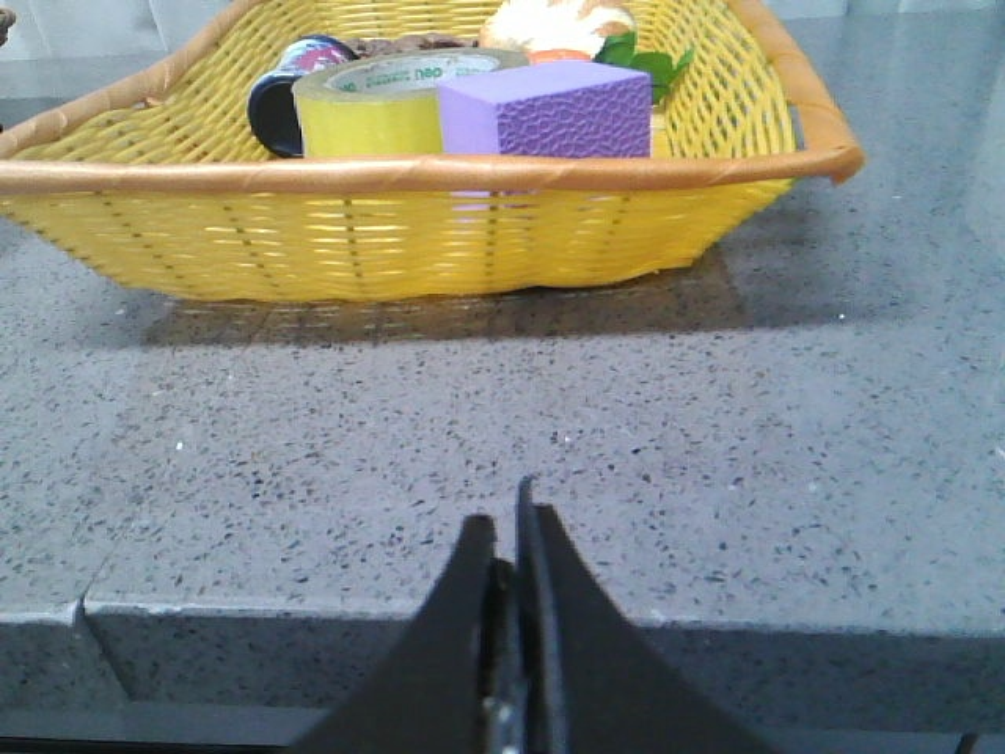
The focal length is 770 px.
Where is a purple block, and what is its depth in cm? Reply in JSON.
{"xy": [548, 109], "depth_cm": 26.0}
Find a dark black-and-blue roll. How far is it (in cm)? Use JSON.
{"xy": [274, 117], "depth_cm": 40.5}
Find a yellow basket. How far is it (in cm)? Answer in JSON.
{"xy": [394, 237], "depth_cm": 26.2}
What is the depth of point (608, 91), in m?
0.27
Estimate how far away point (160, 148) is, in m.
0.35
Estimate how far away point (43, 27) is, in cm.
73.0
